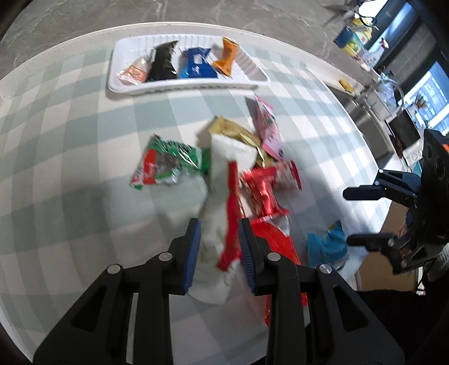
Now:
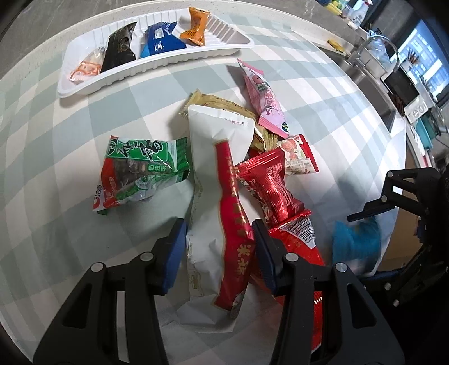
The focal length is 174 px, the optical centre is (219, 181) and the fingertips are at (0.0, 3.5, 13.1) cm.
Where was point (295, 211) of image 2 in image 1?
[278, 211]
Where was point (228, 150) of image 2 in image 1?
[235, 167]
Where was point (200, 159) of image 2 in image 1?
[216, 171]
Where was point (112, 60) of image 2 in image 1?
[157, 73]
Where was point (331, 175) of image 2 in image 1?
[313, 195]
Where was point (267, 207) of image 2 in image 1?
[258, 204]
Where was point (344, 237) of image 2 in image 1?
[317, 245]
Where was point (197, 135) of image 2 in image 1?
[216, 155]
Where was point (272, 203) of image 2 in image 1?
[263, 201]
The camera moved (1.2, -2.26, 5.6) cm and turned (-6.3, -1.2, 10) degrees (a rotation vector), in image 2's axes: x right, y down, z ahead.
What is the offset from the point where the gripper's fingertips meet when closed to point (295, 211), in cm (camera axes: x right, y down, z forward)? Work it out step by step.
In image 1: (278, 211)
Lens distortion: small
With the camera's turn undone = (278, 211) rotated by (6.3, 1.2, -10) degrees = (284, 181)
Disparity in y = 181 - 211 = -30 px
Pixels from centre = 181 - 181 = 0 px
Depth = (focal length × move down - pixels from centre × move ahead) / disparity = (174 × (-2.26) - 0 × 5.6) / (-30) = (-393.24 - 0) / (-30) = -393.24 / (-30) = 13.1 cm
Right of the camera ≈ 6.2 cm
Down from the camera ≈ 2.4 cm
From the fingertips = (right, down, depth) - fingertips = (6.2, 2.4, 13.1) - (0.0, 3.5, 13.1) = (6.2, -1.1, 0.0) cm
Is that point where the fingertips would close? no
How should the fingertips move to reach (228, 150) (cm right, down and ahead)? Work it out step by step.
In image 1: (235, 167)
Lens distortion: small
With the camera's turn undone = (235, 167) rotated by (6.3, 1.2, -10) degrees = (235, 145)
Disparity in x = 235 - 228 = 7 px, too small to triangulate
Depth ≈ 11.1 cm
Right of the camera = (x - centre x) × depth / focal length = (228 - 219) × 11.1 / 174 = 0.6 cm
Down from the camera = (y - centre y) × depth / focal length = (150 - 181) × 11.1 / 174 = -2.0 cm
From the fingertips = (right, down, depth) - fingertips = (0.6, -2.0, 11.1) - (0.0, 3.5, 13.1) = (0.6, -5.5, -2.0) cm
Is that point where the fingertips would close? no
